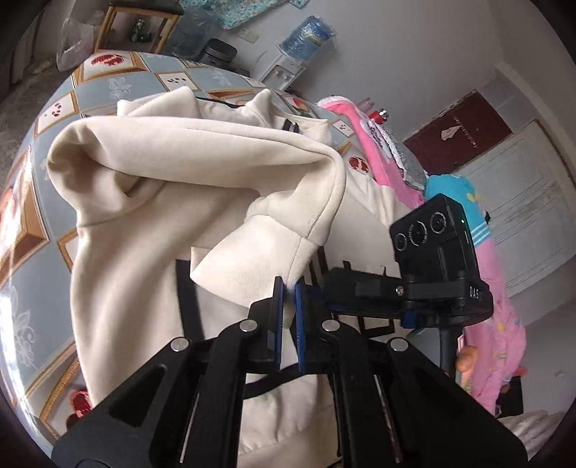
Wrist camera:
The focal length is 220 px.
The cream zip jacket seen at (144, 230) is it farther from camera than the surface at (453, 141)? No.
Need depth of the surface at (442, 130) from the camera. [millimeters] 2309
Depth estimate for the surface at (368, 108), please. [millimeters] 1056
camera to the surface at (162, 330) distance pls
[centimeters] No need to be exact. 13
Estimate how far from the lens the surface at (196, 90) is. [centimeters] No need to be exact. 29
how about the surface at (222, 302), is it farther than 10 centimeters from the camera Yes.
